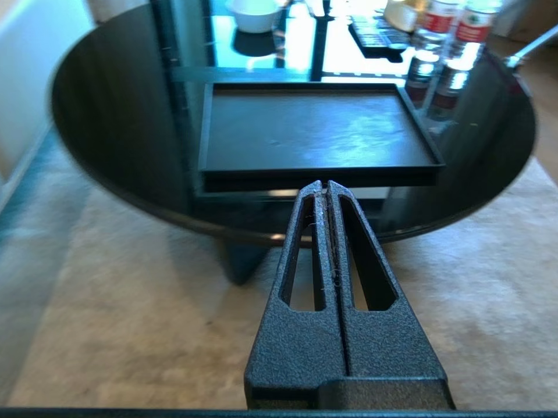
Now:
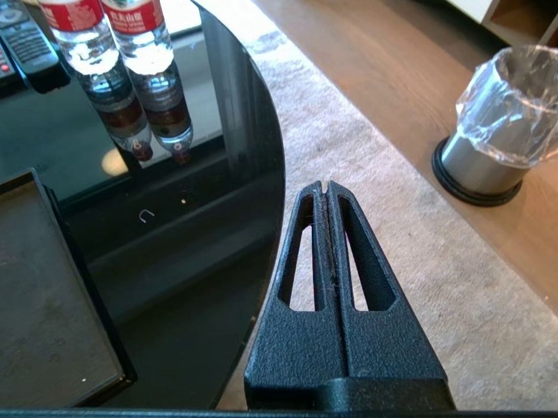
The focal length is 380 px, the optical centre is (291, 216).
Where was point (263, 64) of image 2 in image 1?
hidden
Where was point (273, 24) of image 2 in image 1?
hidden
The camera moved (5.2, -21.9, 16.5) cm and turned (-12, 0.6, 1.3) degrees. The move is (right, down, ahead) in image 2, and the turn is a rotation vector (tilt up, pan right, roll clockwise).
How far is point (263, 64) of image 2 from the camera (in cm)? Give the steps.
In image 1: hidden, so can't triangulate
Estimated depth ≈ 115.0 cm
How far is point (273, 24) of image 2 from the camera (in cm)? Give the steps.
In image 1: hidden, so can't triangulate
Estimated depth ≈ 125.4 cm
